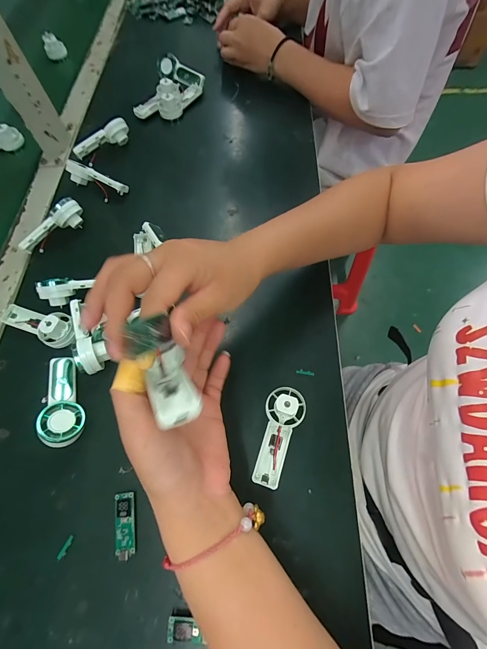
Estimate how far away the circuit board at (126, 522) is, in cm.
27.3
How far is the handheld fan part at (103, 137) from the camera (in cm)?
46.9
